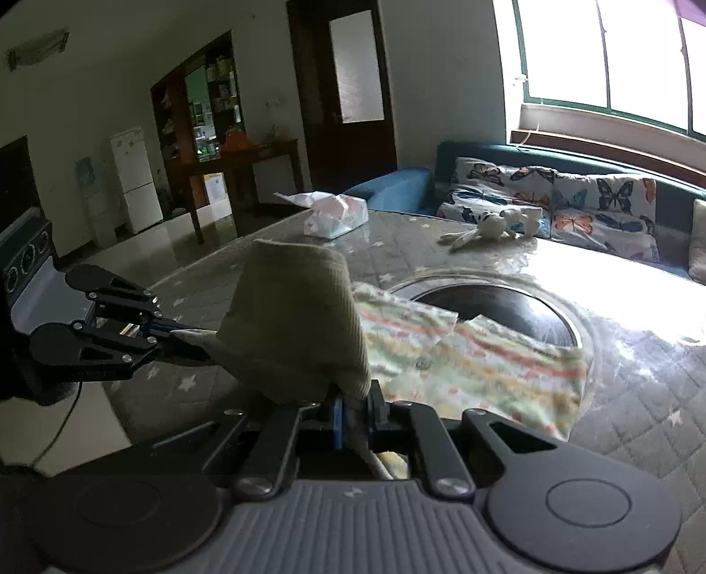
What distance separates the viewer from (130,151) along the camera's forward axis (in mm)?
3514

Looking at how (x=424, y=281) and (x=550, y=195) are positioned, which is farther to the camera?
(x=550, y=195)

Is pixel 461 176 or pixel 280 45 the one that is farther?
pixel 280 45

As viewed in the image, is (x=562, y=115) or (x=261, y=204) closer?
(x=562, y=115)

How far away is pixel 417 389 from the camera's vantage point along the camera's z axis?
0.979 feet

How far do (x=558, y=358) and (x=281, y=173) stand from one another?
306.4cm

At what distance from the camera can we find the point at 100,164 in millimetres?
3496

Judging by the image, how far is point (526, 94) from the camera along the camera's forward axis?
2031 mm

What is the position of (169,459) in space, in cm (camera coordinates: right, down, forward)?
(-4.0, 3.7, 5.7)

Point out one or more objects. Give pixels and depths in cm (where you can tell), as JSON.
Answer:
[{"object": "counter", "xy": [647, 400]}, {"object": "soft toy", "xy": [489, 229], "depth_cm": 59.4}, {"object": "tissue pack", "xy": [337, 215], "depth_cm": 69.0}, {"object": "shirt", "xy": [299, 319]}]

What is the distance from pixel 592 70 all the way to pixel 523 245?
2.353m

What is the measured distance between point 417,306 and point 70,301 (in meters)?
0.391

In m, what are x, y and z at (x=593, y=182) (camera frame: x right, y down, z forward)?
(1.196, -0.538, 1.298)

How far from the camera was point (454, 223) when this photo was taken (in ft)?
2.305

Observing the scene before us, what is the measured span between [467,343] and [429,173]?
1750 millimetres

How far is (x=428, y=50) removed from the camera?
1706 millimetres

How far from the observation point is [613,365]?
0.284m

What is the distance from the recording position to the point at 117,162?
3389 mm
